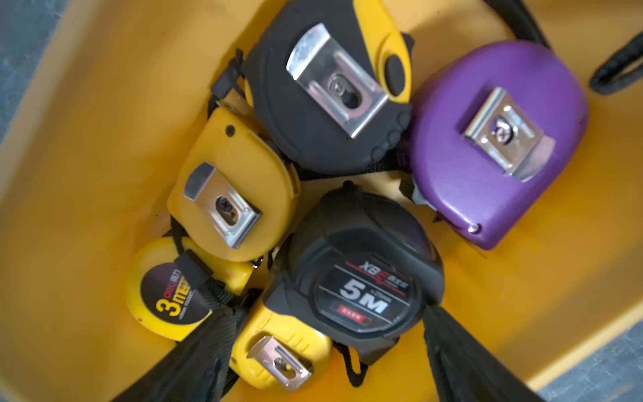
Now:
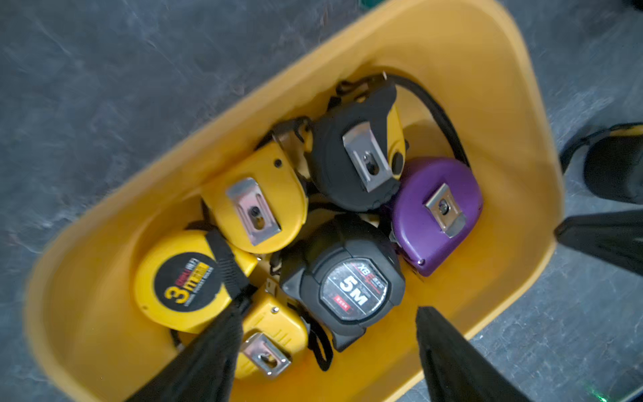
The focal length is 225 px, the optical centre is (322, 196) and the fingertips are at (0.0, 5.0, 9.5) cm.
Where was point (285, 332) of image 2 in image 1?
[300, 336]
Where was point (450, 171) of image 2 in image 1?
[507, 63]
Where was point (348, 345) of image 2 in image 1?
[379, 357]
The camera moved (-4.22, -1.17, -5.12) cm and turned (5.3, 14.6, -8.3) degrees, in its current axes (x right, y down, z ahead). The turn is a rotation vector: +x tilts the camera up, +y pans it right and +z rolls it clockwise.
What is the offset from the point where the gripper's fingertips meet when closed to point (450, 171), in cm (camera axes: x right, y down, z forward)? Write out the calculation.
Match in image 1: (507, 63)
Lens distortion: small, but non-square pixels can throw off triangulation
Depth by eye ≈ 15.7 cm
Right of the camera = (x − centre x) × depth ÷ focal length = (450 − 322) × 15.7 ÷ 225 = 8.9 cm
Down from the camera = (y − centre y) × depth ÷ focal length = (171 − 196) × 15.7 ÷ 225 = -1.7 cm
From the fingertips = (right, down, depth) − fingertips = (8.9, -1.7, 15.7) − (0.0, 5.0, 9.5) = (8.9, -6.7, 6.2) cm
Between the fingers? no
